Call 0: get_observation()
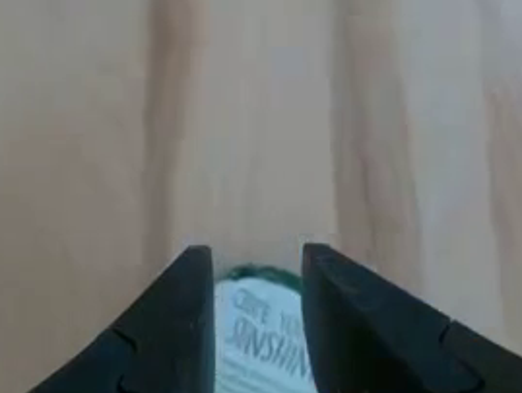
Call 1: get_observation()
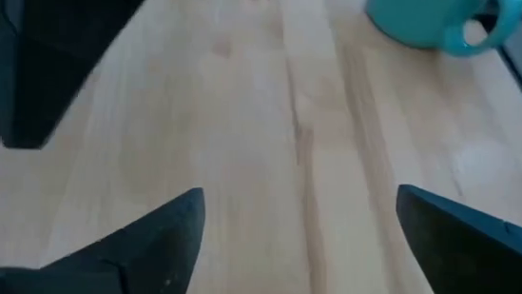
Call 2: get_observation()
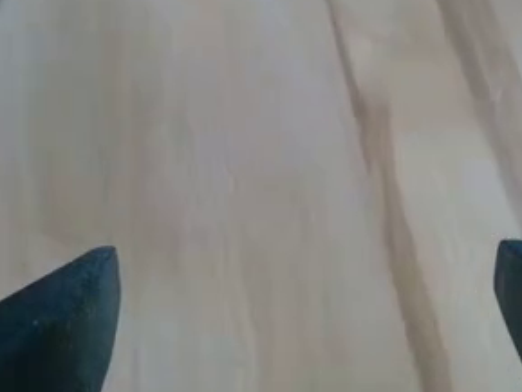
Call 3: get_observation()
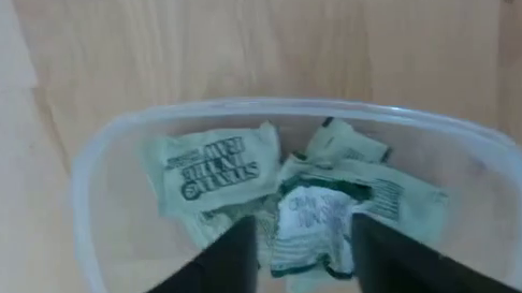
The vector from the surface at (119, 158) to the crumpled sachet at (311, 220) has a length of 94 millimetres.
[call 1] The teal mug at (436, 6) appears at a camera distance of 249 millimetres.
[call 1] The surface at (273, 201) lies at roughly 190 millimetres from the camera.
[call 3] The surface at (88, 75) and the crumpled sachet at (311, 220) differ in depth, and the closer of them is the crumpled sachet at (311, 220).
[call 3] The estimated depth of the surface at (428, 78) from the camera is 127 millimetres.
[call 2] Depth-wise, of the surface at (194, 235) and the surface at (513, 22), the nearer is the surface at (194, 235).
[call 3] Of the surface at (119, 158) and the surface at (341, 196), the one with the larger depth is the surface at (119, 158).
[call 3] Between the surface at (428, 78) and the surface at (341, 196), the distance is 56 millimetres.
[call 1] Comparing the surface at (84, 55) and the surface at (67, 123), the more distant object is the surface at (67, 123).
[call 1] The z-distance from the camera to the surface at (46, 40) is 99 millimetres.
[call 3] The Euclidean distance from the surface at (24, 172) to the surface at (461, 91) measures 193 millimetres.
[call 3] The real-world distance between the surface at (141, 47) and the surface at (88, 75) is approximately 28 millimetres.
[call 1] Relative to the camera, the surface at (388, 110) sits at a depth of 242 millimetres.
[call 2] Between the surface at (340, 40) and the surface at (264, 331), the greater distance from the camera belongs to the surface at (340, 40).
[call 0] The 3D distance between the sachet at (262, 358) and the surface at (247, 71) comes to 65 millimetres.
